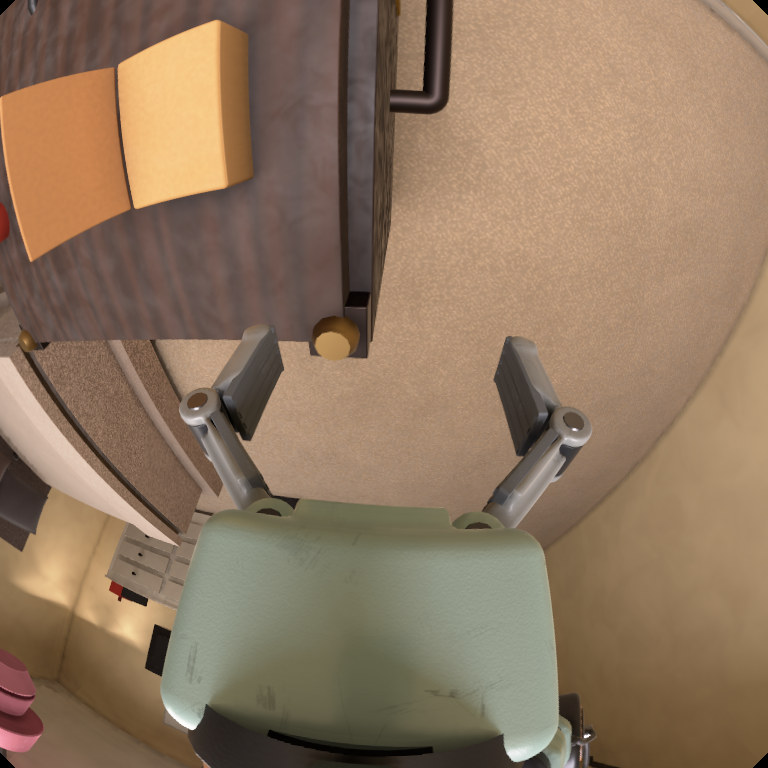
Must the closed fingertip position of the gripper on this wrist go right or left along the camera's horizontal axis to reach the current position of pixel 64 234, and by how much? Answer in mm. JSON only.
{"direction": "left", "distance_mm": 241}

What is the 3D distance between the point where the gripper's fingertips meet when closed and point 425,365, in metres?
1.240

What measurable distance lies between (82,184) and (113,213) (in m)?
0.041

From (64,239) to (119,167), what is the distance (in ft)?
0.241

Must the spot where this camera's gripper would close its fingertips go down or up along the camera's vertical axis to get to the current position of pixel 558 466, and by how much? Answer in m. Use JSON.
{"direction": "down", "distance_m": 0.040}

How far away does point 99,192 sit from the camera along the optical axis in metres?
0.148

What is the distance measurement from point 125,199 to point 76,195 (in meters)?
0.048

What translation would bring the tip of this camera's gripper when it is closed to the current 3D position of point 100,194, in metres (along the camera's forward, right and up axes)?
(0.014, -0.225, 0.135)

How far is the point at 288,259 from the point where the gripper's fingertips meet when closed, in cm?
19.3

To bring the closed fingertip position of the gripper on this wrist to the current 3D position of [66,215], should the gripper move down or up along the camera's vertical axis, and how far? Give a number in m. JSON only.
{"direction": "up", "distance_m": 0.111}

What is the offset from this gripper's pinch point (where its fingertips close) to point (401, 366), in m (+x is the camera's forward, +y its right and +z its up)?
(1.237, 0.073, 0.061)

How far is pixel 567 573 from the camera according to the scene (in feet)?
8.184

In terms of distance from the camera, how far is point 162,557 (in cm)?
230.7

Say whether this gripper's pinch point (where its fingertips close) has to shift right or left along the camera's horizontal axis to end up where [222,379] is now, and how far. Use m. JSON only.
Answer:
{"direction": "left", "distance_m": 0.058}

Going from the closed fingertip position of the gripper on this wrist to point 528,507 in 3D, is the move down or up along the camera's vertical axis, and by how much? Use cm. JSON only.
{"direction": "down", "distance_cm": 4.8}

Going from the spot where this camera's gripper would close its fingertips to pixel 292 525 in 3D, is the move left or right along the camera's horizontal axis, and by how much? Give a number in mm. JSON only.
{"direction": "left", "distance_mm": 19}

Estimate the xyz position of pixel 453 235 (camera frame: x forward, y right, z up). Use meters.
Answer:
(0.974, 0.231, 0.494)

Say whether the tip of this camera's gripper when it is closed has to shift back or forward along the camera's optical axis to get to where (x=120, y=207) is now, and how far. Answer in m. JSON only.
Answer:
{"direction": "forward", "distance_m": 0.037}

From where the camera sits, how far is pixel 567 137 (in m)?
0.685

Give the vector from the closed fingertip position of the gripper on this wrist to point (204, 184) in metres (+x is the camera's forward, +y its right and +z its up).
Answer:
(0.043, -0.135, 0.133)
